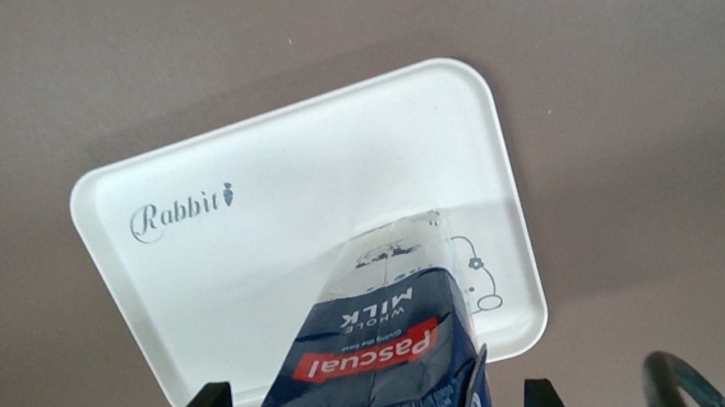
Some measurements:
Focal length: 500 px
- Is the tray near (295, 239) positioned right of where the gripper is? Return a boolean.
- False
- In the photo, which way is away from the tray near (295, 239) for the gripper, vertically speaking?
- Down.
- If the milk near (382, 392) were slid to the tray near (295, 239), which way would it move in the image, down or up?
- Up.
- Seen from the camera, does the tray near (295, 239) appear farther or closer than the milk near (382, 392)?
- Farther.
